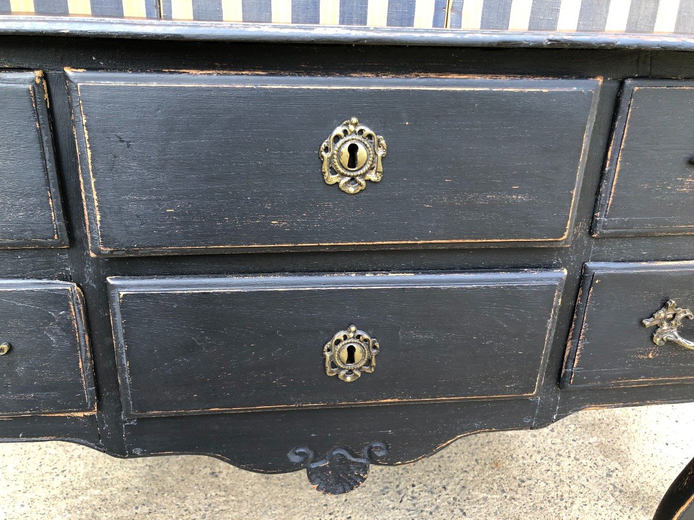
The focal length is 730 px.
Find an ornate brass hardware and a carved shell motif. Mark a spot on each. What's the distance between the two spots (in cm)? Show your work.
Ornate brass hardware: pixel (353, 156), depth: about 67.0 cm
Carved shell motif: pixel (338, 467), depth: about 81.4 cm
Offset in the image plane: about 32.5 cm
Depth offset = 81.4 - 67.0 = 14.4 cm
Distance = sqrt(offset in the image plane^2 + depth offset^2) = sqrt(32.5^2 + 14.4^2) = 35.5 cm
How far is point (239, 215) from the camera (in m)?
0.679
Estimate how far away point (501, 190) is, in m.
0.696
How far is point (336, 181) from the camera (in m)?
0.677
